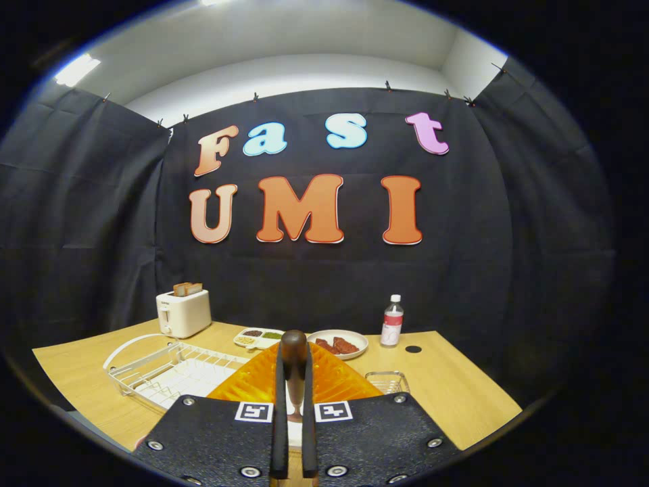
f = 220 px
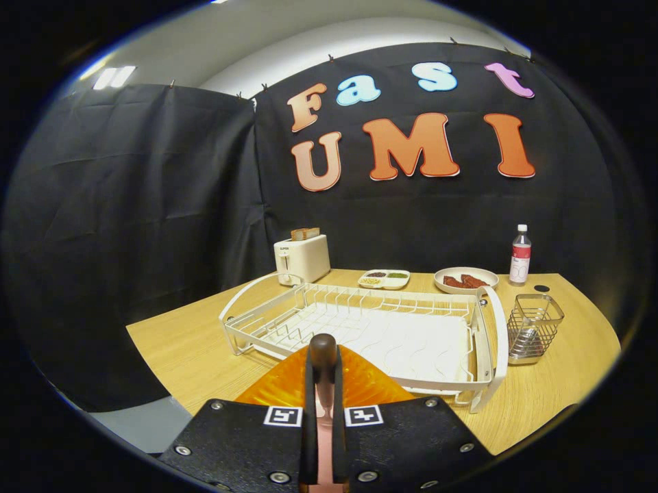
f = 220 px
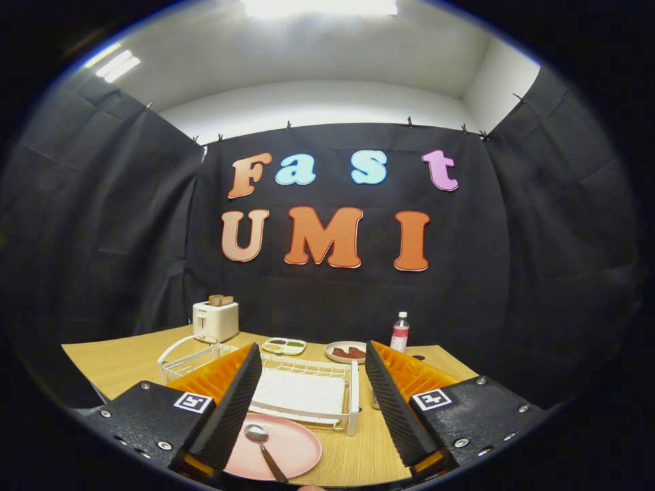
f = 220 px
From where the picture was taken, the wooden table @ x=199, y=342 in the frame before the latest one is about 359 mm away.
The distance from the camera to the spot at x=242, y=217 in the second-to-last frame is 1063 mm.
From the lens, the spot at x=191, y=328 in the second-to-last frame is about 419 mm away.
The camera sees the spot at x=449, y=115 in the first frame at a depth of 794 mm.
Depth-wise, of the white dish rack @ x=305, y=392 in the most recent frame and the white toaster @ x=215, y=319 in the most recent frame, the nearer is the white dish rack.
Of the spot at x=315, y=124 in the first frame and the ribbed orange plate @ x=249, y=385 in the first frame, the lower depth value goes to the ribbed orange plate @ x=249, y=385 in the first frame.
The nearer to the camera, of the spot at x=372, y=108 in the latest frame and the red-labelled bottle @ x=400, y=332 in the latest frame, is the red-labelled bottle @ x=400, y=332 in the latest frame.
